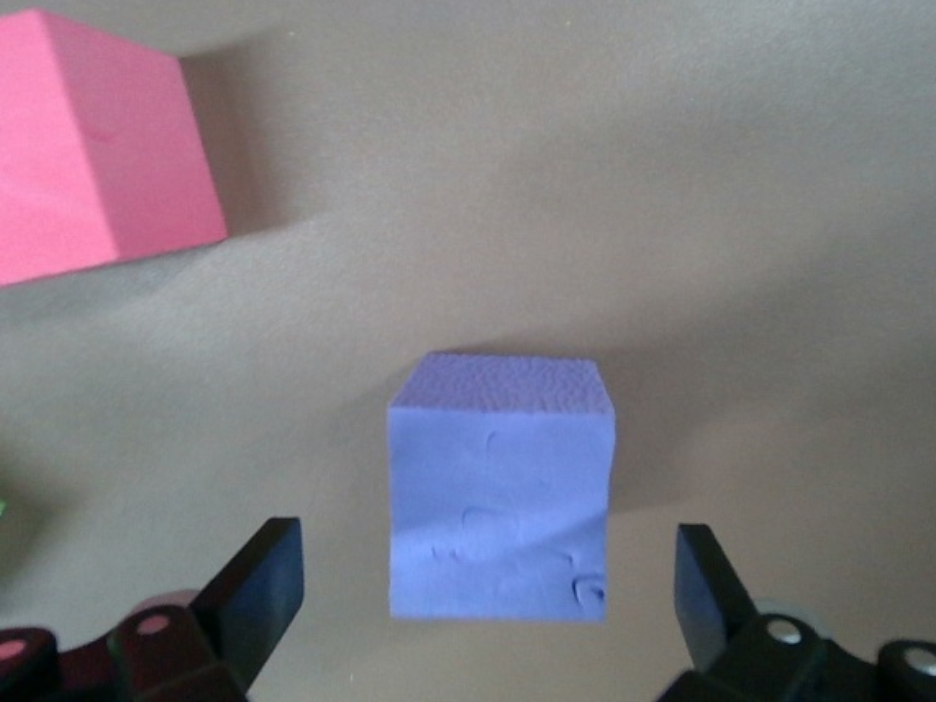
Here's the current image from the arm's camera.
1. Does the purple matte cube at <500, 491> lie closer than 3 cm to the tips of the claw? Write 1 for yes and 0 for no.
1
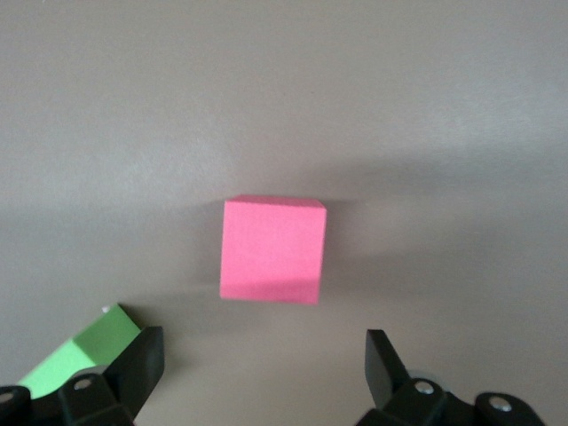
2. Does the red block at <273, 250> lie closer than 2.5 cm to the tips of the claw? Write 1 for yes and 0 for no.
0
